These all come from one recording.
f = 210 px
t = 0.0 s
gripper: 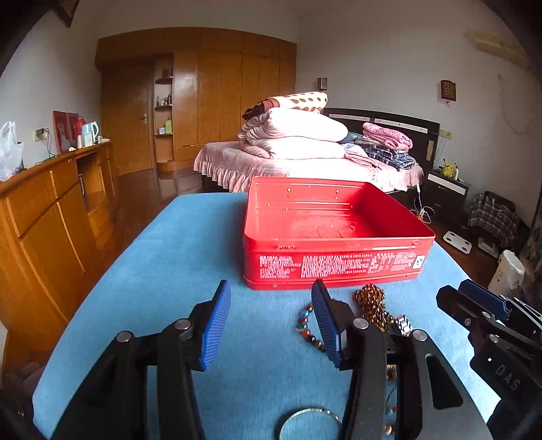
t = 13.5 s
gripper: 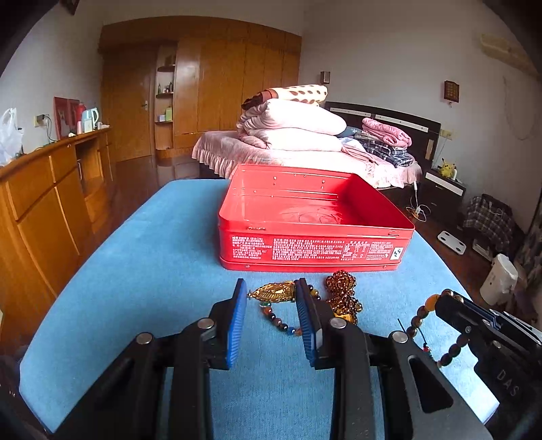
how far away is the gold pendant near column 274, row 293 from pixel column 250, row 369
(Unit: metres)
0.08
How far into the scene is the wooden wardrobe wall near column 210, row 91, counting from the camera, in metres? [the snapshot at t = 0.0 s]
2.72
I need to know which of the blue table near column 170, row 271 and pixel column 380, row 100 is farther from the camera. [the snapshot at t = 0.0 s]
pixel column 380, row 100
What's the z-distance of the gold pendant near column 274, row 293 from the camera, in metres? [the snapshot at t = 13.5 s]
0.12
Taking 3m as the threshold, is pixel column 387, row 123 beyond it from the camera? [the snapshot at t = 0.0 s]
Nope
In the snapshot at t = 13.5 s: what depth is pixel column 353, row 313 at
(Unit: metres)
0.19
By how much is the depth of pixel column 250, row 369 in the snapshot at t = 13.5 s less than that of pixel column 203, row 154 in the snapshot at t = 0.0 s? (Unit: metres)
1.99
